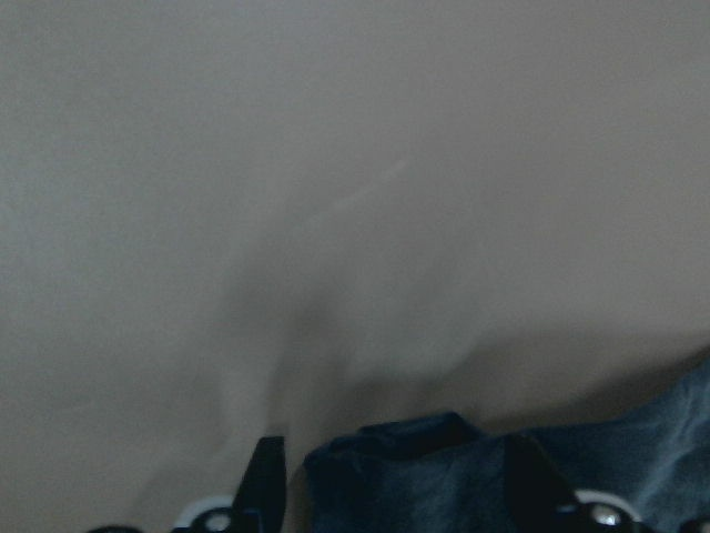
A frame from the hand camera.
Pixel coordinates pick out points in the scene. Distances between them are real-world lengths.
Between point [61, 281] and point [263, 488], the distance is 90 millimeters.
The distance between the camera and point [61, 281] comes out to 157 millimeters.
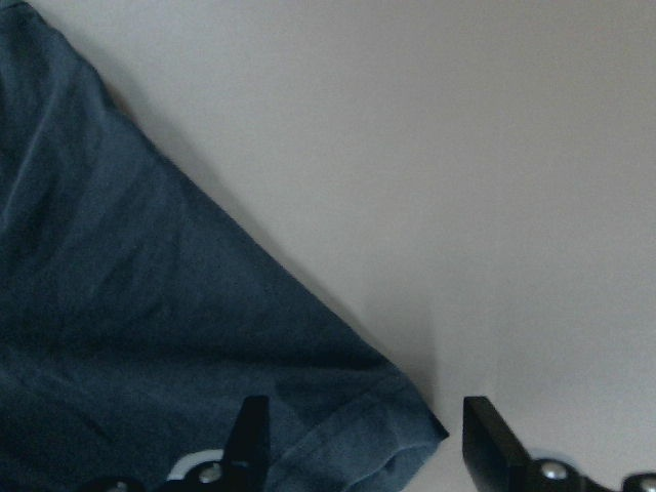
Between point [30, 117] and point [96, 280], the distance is 75 millimeters.
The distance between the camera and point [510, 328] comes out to 162 millimeters.
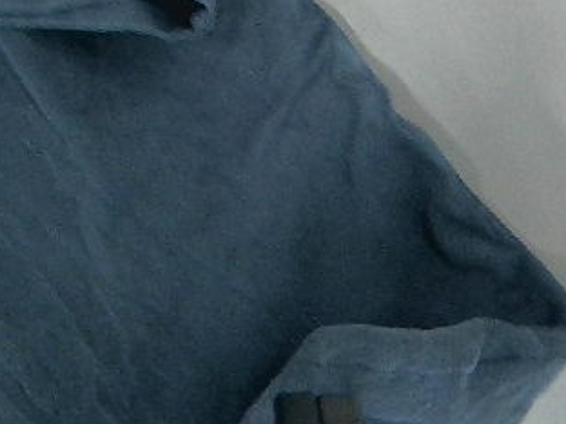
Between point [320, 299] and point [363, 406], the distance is 63 millimeters.
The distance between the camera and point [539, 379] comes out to 241 millimeters.
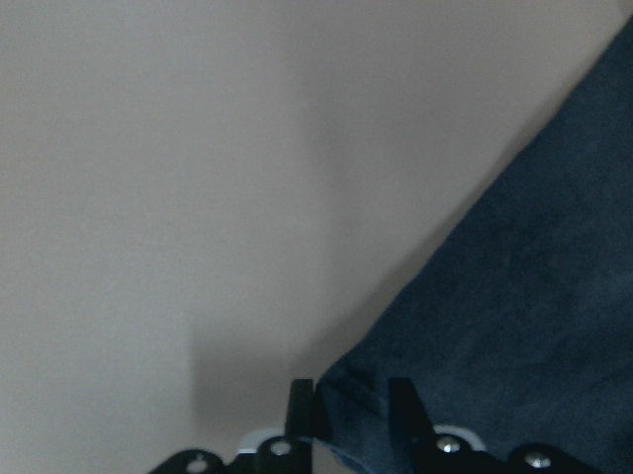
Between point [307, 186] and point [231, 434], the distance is 91 millimeters.
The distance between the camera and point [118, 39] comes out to 173 millimeters.
